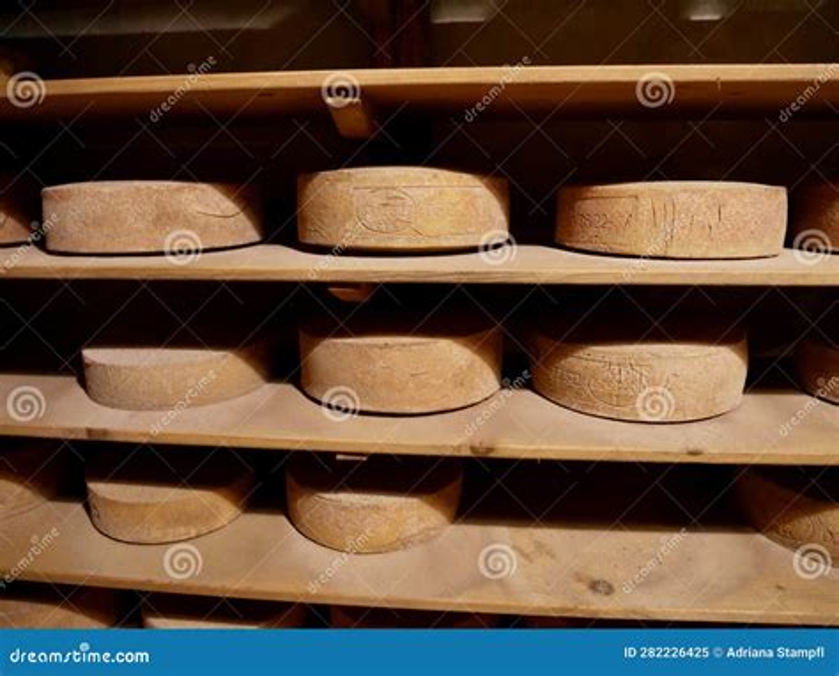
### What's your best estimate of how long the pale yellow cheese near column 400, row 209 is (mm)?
Around 302 millimeters long.

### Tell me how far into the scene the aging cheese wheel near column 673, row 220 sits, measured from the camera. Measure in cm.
Around 99.4 centimeters.

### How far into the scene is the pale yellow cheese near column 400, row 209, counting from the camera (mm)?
Somewhere near 1013 millimeters.

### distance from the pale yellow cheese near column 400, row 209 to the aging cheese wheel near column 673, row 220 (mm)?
My estimate is 380 millimeters.

